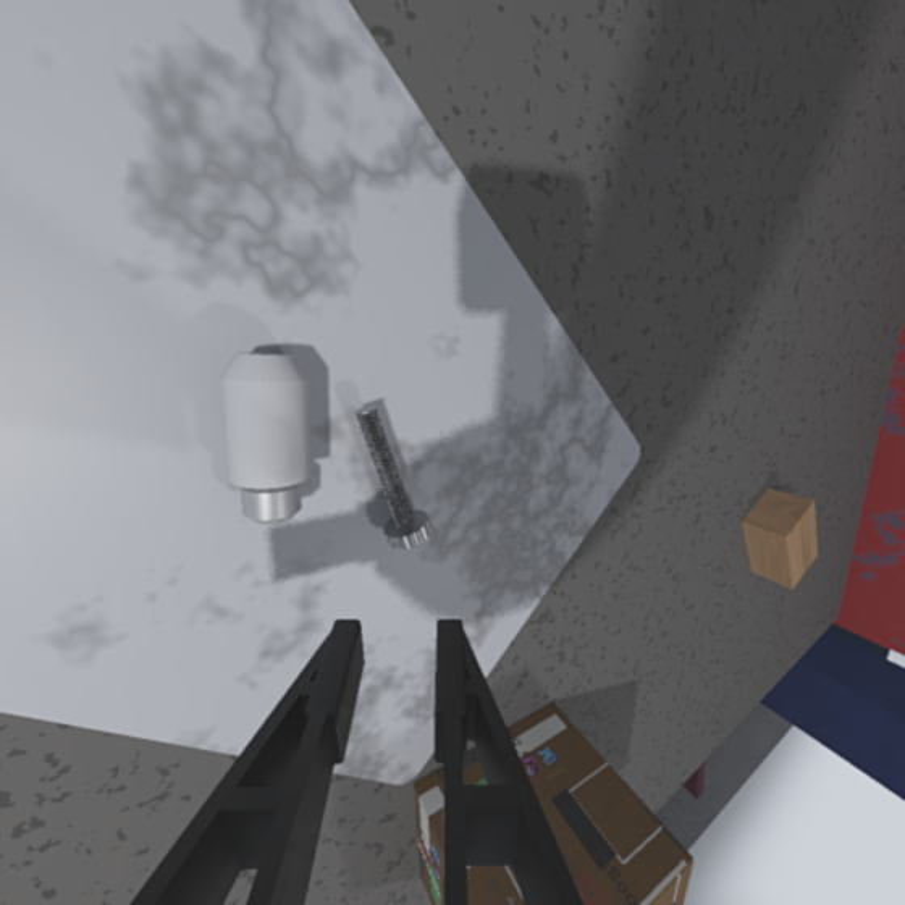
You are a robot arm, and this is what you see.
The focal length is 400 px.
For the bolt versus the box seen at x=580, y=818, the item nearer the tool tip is the bolt.
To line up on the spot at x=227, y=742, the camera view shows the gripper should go down.
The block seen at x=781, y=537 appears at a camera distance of 0.31 metres.
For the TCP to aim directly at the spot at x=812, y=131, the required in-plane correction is 0.24 metres right and 0.17 metres up.
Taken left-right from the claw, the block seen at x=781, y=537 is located 0.27 metres right.
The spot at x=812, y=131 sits 0.24 metres from the camera.
